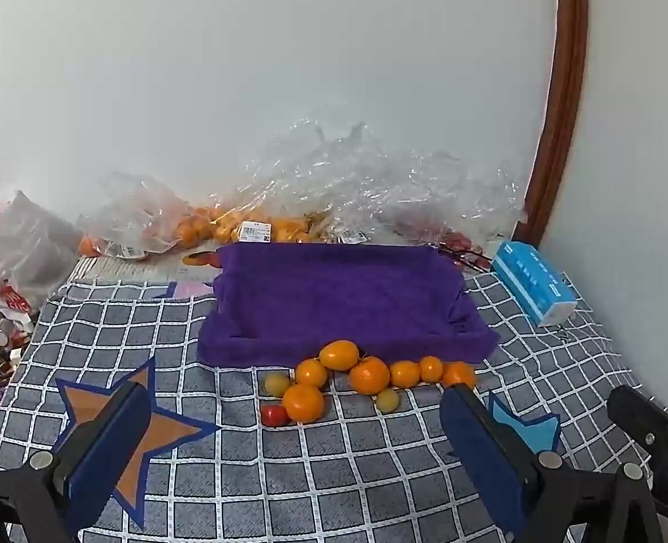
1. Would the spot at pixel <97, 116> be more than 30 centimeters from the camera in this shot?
Yep
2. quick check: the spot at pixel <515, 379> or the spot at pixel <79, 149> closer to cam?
spot at pixel <515, 379>
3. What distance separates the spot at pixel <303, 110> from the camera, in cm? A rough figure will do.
57
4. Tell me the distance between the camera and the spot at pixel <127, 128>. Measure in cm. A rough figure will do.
50
